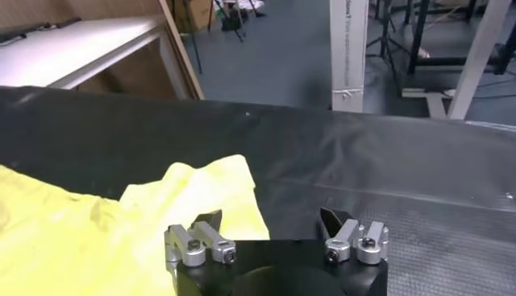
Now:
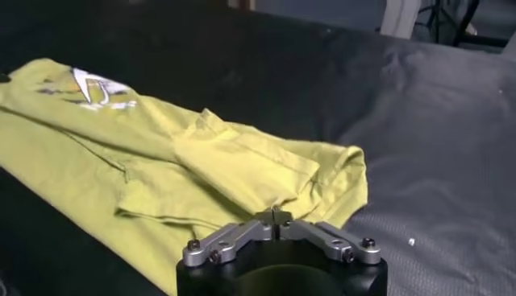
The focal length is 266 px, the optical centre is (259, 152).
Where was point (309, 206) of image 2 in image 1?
out of view
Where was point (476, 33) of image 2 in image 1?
[428, 55]
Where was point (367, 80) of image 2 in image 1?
[301, 199]
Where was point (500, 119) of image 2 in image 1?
out of view
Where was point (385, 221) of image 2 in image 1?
out of view
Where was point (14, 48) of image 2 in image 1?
out of view
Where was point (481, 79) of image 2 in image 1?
[472, 171]
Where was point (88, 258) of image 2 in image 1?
out of view
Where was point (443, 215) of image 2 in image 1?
out of view
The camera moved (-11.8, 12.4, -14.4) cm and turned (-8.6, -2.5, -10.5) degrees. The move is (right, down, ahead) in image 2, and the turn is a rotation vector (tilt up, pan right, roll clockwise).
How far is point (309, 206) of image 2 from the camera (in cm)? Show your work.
Same point in image 1: out of view, so can't triangulate
Depth by eye ≈ 27.2 cm
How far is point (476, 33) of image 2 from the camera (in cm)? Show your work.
Same point in image 1: (428, 55)
Lens distortion: small
Without the rotation = (428, 55) rotated by (8.6, 2.5, 10.5) degrees = (476, 41)
Shift in y = 41 - 33 = 8 px, too small to triangulate
Depth by eye ≈ 194.7 cm
